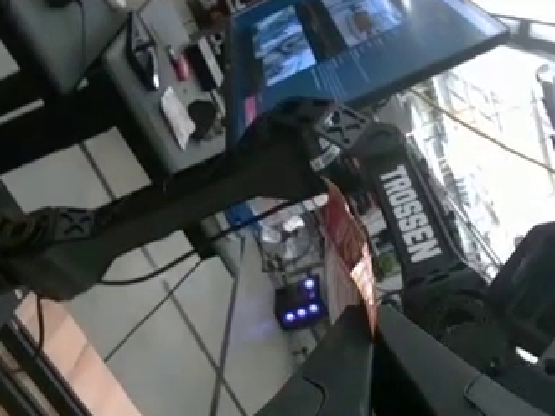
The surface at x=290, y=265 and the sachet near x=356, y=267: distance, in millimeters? Around 5482 mm, point to point.
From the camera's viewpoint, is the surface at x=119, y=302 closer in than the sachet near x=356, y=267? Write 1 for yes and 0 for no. 0
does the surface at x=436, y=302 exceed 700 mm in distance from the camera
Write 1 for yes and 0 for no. 0
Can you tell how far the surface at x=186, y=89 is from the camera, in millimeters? Around 1146 mm.
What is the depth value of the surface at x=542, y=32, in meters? 2.775 m.
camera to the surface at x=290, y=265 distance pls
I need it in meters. Close to 5.550 m.
